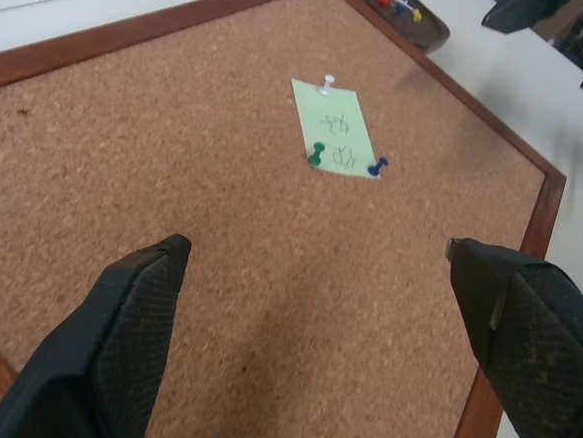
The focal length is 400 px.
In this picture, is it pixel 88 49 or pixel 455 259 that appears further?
pixel 88 49

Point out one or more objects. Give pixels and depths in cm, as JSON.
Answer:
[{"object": "tray", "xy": [409, 15], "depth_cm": 39.8}]

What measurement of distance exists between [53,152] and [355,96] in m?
0.201

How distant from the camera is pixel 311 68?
283mm

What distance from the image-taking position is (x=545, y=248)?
284 millimetres

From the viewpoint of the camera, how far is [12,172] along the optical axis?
0.521 ft

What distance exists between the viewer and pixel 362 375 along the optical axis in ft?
0.584

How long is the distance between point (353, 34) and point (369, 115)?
0.099 metres

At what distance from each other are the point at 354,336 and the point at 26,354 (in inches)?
5.25

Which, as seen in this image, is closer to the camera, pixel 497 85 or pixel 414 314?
pixel 414 314

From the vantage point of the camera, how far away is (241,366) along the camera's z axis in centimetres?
15.8

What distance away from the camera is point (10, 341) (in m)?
0.131

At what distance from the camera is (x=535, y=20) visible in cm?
26.9

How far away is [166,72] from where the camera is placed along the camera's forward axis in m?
0.223

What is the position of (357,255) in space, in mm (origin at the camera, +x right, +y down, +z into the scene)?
(35, 20, 212)

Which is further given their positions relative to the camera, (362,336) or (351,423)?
(362,336)

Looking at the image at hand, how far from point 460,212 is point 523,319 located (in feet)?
0.685

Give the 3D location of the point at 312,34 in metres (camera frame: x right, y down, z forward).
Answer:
(0.016, -0.146, 0.307)
